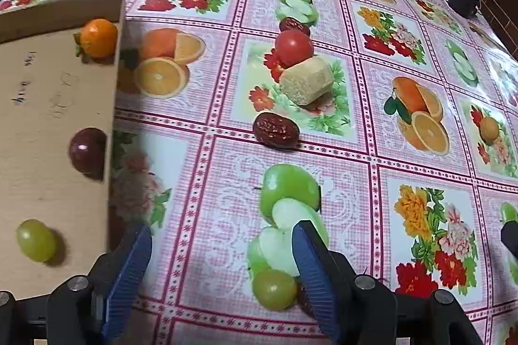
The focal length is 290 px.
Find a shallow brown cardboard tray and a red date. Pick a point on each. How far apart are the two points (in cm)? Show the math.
Shallow brown cardboard tray: pixel (6, 101), depth ≈ 19.6 cm
Red date: pixel (275, 131), depth ≈ 18.3 cm
Offset across the image ≈ 22.3 cm
Depth offset = 19.6 − 18.3 = 1.3 cm
Straight-line distance = √(offset across the image² + depth offset²) = √(22.3² + 1.3²) = 22.3 cm
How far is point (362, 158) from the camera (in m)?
0.194
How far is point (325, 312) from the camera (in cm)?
7.2
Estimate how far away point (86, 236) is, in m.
0.150
